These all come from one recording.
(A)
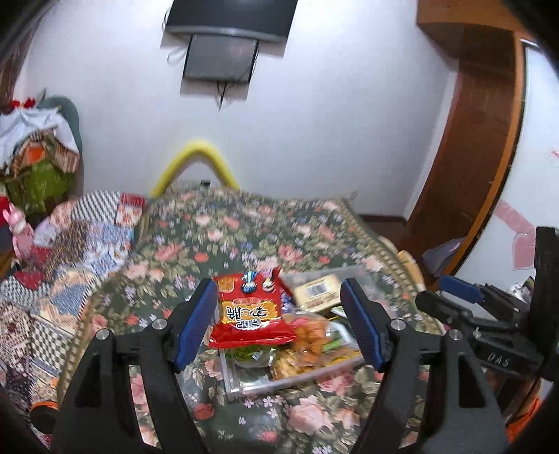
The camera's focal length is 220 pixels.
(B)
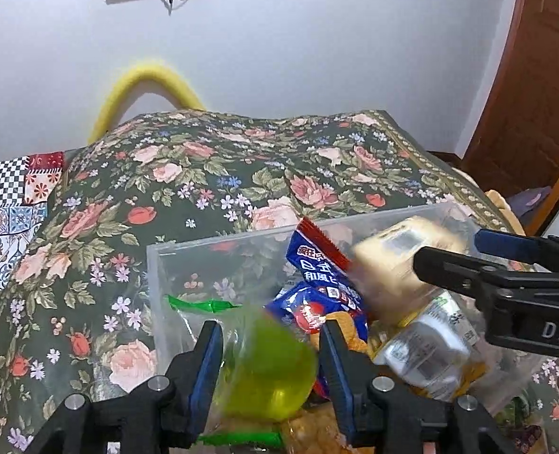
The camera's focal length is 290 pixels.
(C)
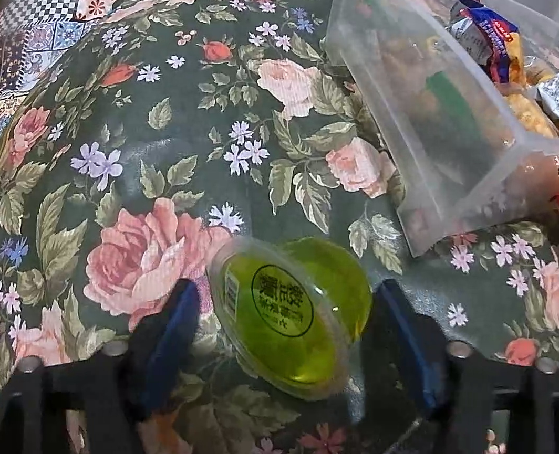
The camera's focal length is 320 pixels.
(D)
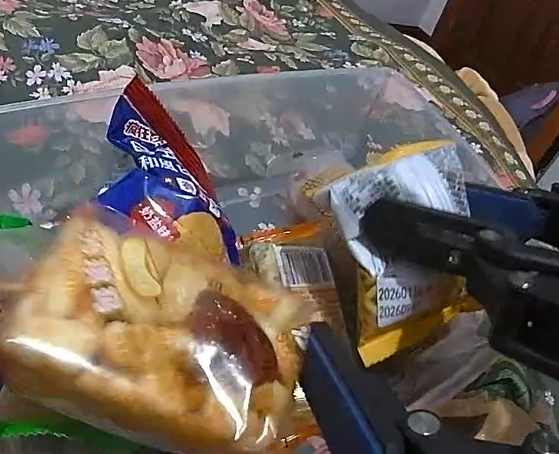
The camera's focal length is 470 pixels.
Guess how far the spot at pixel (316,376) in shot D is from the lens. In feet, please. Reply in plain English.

The spot at pixel (316,376) in shot D sits 0.3 ft from the camera.

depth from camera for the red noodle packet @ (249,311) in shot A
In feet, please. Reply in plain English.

The distance from the camera to the red noodle packet @ (249,311) in shot A is 0.7 ft.

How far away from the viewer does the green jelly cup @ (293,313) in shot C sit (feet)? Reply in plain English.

The green jelly cup @ (293,313) in shot C appears at a camera distance of 0.3 ft.

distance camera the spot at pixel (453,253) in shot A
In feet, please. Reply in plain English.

The spot at pixel (453,253) in shot A sits 4.2 ft from the camera.

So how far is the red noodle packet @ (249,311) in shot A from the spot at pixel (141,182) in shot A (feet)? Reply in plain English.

The segment joining the red noodle packet @ (249,311) in shot A and the spot at pixel (141,182) in shot A has a length of 4.6 ft.

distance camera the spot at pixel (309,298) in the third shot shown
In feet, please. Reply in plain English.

Judging by eye, the spot at pixel (309,298) in the third shot shown is 0.3 ft from the camera.

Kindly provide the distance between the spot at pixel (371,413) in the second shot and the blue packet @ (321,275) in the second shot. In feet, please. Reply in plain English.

Measured point to point, the spot at pixel (371,413) in the second shot and the blue packet @ (321,275) in the second shot are 0.3 ft apart.

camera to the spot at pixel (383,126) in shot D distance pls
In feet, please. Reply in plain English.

The spot at pixel (383,126) in shot D is at a depth of 0.9 ft.

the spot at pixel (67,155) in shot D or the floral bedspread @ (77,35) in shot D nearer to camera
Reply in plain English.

In the depth comparison of the spot at pixel (67,155) in shot D and the floral bedspread @ (77,35) in shot D, the closer one is the spot at pixel (67,155) in shot D.

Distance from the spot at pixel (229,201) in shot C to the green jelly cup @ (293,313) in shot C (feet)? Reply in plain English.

distance from the green jelly cup @ (293,313) in shot C to the spot at pixel (229,201) in shot C is roughly 0.2 ft

